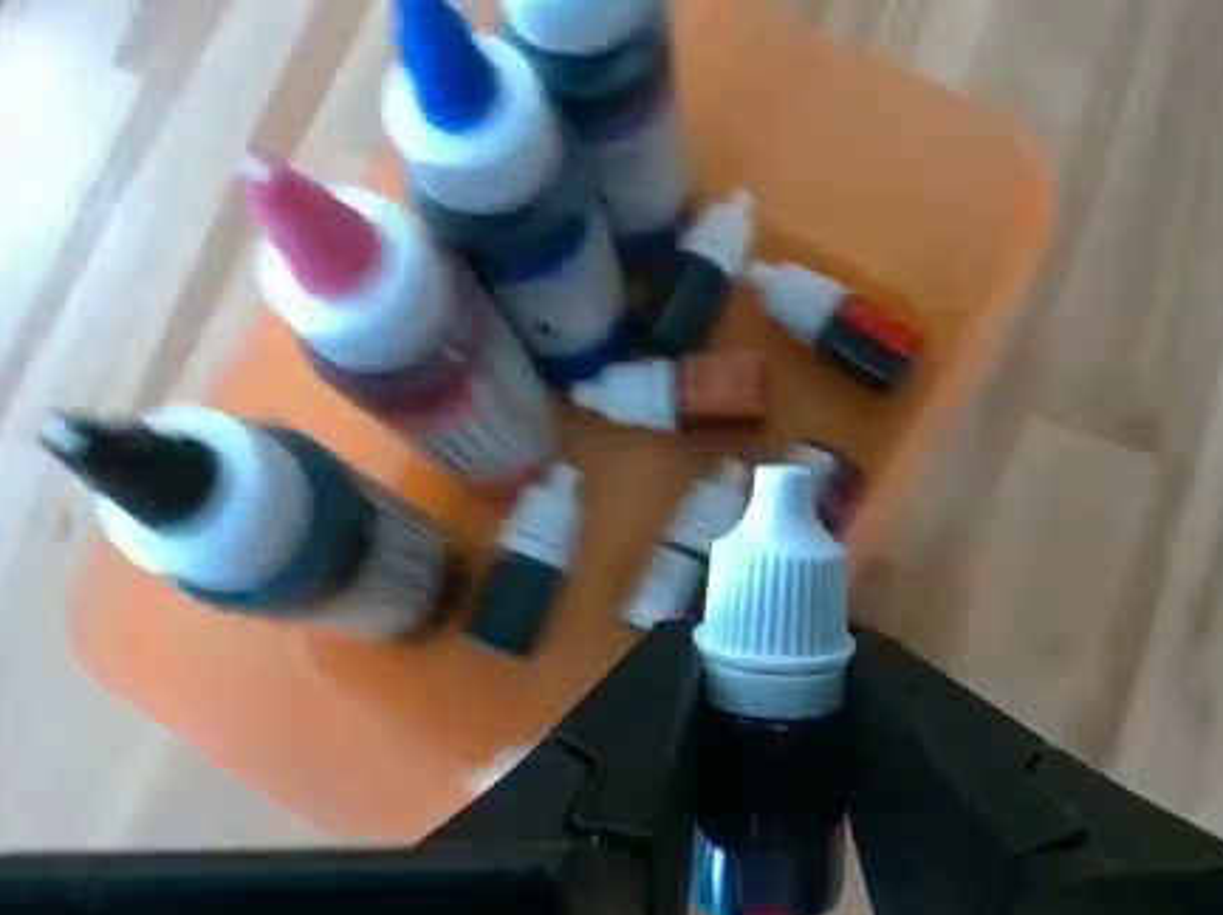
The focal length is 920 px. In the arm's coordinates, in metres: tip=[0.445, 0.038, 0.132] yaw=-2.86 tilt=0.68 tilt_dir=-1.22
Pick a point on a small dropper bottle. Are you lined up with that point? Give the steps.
Small dropper bottle: pixel (766, 665)
Spot straight below the gripper: (788, 676)
Gap right in the picture: about -0.003 m
Gap up in the picture: about -0.002 m
Picture right, in the arm's axes = (cos(yaw), sin(yaw)) = (cos(-2.86), sin(-2.86)) = (-0.961, -0.278)
Picture up, in the arm's axes = (-sin(yaw), cos(yaw)) = (0.278, -0.961)
Move = gap right * picture right + gap up * picture up = -0.003 * (-0.961, -0.278) + (-0.002) * (0.278, -0.961) = (0.002, 0.003) m
Goal = tip + move = (0.445, 0.038) + (0.002, 0.003) = (0.447, 0.041) m
Length of the move = sqrt(0.002^2 + 0.003^2) = 0.004 m
Lined up (within 0.02 m)? 0.004 < 0.02, so yes
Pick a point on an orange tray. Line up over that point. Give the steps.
Orange tray: pixel (953, 210)
Spot straight below the gripper: (788, 676)
Gap right in the picture: about 0.052 m
Gap up in the picture: about 0.143 m
Picture right, in the arm's axes = (cos(yaw), sin(yaw)) = (cos(-2.86), sin(-2.86)) = (-0.961, -0.278)
Picture up, in the arm's axes = (-sin(yaw), cos(yaw)) = (0.278, -0.961)
Move = gap right * picture right + gap up * picture up = 0.052 * (-0.961, -0.278) + 0.143 * (0.278, -0.961) = (-0.010, -0.152) m
Goal = tip + move = (0.445, 0.038) + (-0.010, -0.152) = (0.435, -0.114) m
Length of the move = sqrt((-0.010)^2 + (-0.152)^2) = 0.152 m
Already lined up (within 0.02 m)? 0.152 >= 0.02, so no
